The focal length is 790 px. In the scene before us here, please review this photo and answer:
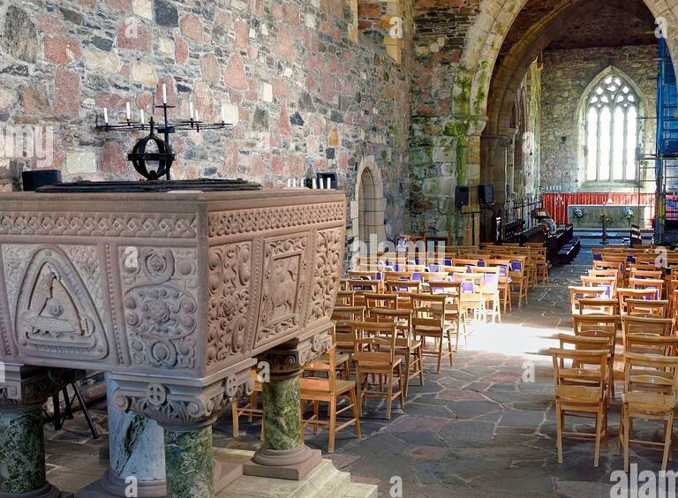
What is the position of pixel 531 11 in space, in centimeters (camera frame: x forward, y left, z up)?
(2022, -489, 600)

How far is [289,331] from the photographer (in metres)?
3.28

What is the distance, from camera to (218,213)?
8.53 ft

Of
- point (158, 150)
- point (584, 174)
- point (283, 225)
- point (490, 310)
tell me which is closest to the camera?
point (283, 225)

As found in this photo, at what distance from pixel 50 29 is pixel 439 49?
1164cm

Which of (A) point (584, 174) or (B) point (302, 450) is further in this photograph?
(A) point (584, 174)

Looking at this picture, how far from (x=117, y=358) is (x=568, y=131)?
29789 mm

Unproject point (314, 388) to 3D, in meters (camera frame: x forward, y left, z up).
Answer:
(5.91, 0.18, -1.04)

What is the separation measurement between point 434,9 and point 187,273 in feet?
50.9

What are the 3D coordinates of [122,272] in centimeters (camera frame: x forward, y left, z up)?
(266, 71, -8)

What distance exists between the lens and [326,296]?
3.65 m

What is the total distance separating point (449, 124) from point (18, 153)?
39.1ft

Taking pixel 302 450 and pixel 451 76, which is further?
pixel 451 76

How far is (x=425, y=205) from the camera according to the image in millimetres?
17097

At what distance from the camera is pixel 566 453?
5.66 metres

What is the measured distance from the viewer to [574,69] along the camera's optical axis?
30.2m

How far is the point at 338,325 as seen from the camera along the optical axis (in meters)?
6.72

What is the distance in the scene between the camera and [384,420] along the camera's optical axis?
21.6ft

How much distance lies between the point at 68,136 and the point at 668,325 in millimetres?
5527

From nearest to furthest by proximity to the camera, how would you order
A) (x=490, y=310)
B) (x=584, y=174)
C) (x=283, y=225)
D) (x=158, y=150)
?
(x=283, y=225), (x=158, y=150), (x=490, y=310), (x=584, y=174)

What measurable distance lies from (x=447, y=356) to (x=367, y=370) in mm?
2855

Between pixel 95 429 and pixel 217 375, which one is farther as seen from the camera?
pixel 95 429

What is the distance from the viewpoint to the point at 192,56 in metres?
8.55
